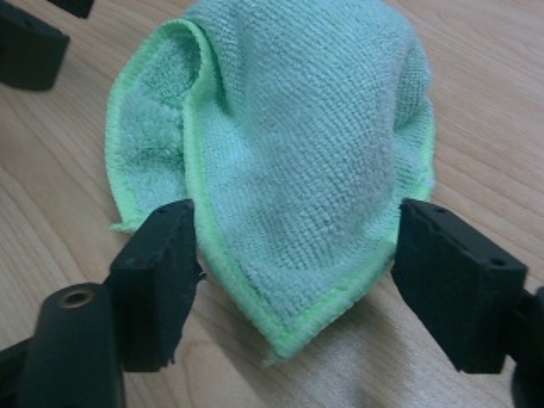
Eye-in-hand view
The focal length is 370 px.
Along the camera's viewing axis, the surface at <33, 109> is 18 cm out.
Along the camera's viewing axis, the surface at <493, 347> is 7 cm out.
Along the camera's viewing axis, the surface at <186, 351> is 11 cm out.
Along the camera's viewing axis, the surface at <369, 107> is 11 cm out.
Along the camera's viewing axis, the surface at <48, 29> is 11 cm out.
